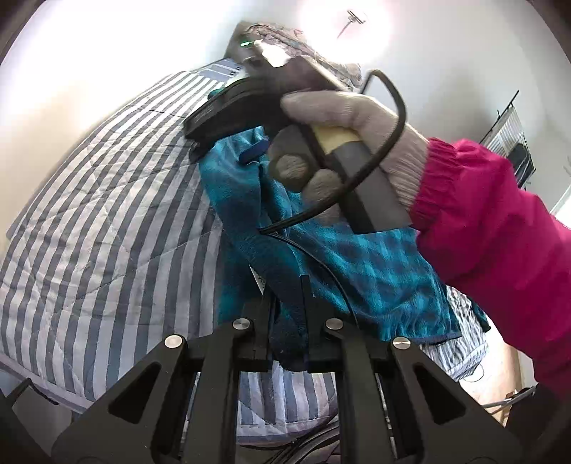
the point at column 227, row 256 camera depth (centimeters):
21.7
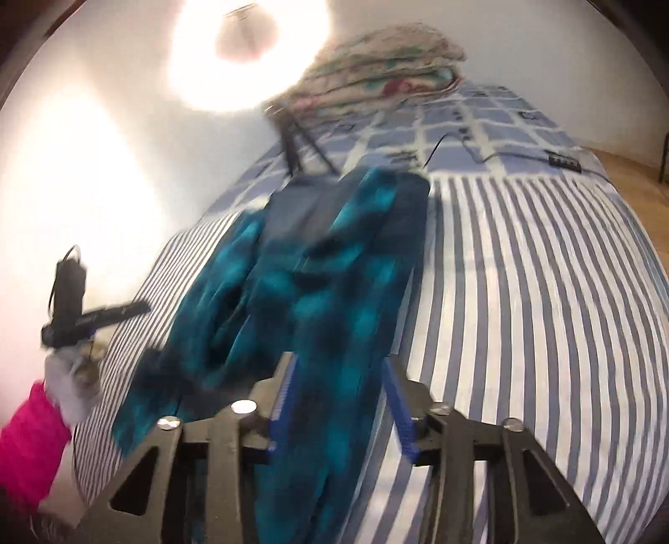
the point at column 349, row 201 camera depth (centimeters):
26.8
